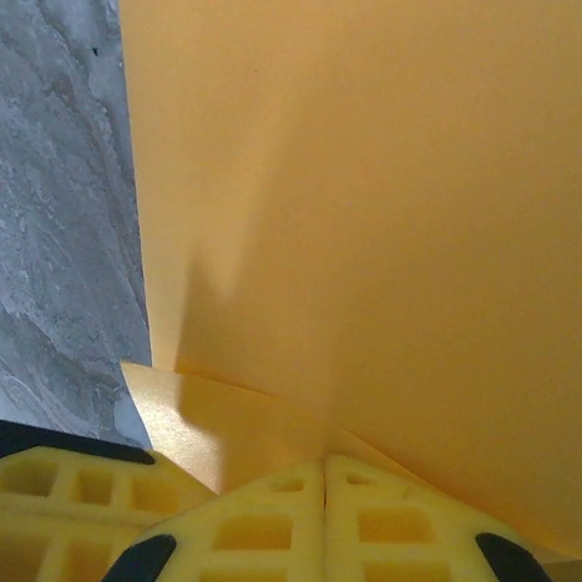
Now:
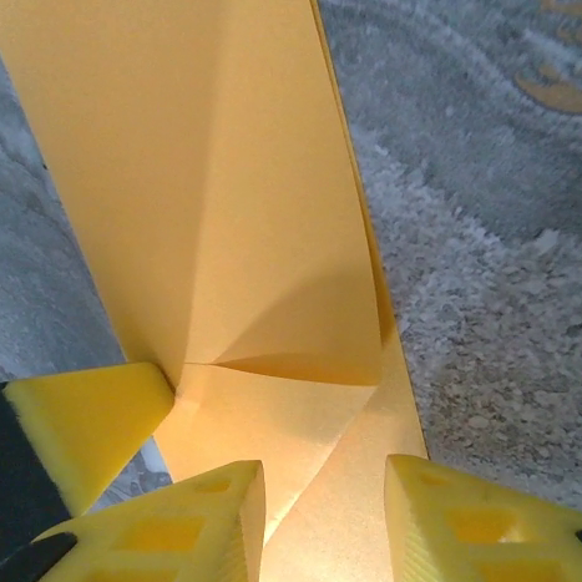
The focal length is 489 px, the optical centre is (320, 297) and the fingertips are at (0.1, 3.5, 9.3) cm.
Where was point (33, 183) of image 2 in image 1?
[69, 64]
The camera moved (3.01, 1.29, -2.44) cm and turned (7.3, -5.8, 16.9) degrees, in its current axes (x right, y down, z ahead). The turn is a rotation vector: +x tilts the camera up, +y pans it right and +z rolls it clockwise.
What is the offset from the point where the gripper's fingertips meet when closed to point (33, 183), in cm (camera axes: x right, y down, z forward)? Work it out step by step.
In image 1: (69, 64)
Lens distortion: small
Without the rotation = (69, 64) rotated by (-7.3, 5.8, -16.9) degrees = (94, 212)
Disparity in x = 94 - 33 = 61 px
Pixels from centre = 94 - 320 = -226 px
Depth = (focal length × move right - pixels from centre × move ahead) / disparity = (489 × 3.01 - (-226) × (-2.44)) / 61 = (1471.89 - 551.44) / 61 = 920.45 / 61 = 15.1 cm
Right of the camera ≈ -9.0 cm
Down from the camera ≈ -3.6 cm
Offset = (right, down, depth) - fingertips = (-9.0, -3.6, 15.1) - (0.1, 3.5, 9.3) = (-9.1, -7.1, 5.8) cm
Would closing now pinch that exact spot? no
